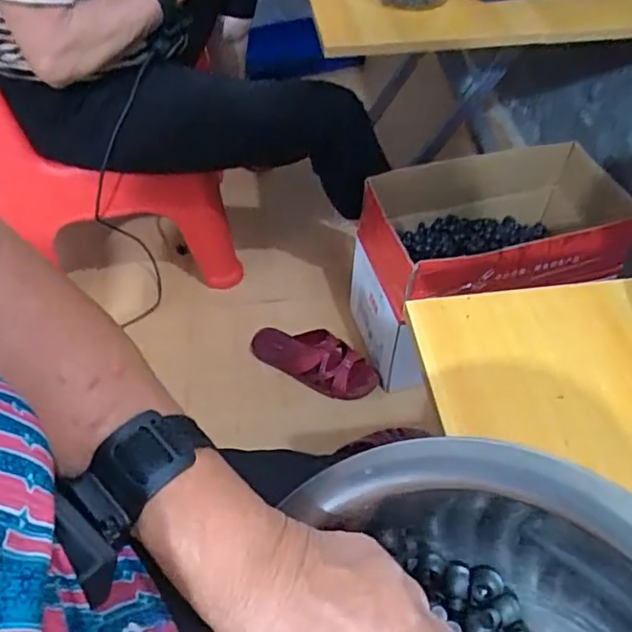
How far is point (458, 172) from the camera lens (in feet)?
3.010

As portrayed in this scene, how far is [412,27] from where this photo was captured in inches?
33.82

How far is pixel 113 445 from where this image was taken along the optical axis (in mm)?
266

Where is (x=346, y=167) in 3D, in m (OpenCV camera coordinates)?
(0.049, -0.242, 0.918)

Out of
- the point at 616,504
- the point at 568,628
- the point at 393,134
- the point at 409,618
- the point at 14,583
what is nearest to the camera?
the point at 14,583

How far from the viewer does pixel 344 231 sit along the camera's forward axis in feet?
4.083

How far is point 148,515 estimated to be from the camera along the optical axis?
0.845ft

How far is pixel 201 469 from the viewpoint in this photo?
0.895ft

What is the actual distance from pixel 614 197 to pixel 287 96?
536mm

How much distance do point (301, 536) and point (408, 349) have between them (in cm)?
55.7

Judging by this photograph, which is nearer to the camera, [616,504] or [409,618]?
[616,504]

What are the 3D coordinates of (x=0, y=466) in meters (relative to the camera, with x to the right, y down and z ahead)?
(-0.104, 0.050, 0.186)

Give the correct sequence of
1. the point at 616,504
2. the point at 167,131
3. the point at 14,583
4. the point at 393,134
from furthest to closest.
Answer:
the point at 393,134, the point at 167,131, the point at 616,504, the point at 14,583

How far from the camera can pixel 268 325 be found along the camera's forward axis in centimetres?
105.6

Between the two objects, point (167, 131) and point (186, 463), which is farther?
point (167, 131)

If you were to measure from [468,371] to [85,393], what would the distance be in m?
0.270

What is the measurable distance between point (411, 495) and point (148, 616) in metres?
0.140

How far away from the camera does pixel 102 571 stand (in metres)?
0.242

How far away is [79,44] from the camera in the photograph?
69.5 cm

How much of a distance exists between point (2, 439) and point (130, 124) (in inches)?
33.30

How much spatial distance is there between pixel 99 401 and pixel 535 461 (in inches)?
8.03

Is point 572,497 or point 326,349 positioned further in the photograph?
point 326,349

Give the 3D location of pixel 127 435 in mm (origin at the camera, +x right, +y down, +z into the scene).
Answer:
(-89, 56, 267)
